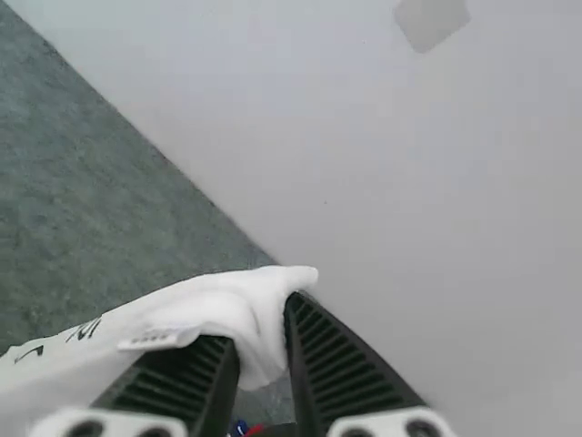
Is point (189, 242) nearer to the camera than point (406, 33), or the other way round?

point (406, 33)

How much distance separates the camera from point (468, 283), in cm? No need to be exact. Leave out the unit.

59

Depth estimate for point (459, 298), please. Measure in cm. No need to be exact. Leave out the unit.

60

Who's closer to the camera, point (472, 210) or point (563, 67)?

point (563, 67)

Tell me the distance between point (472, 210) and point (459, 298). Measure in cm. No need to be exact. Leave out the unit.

15

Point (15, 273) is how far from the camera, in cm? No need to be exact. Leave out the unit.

38

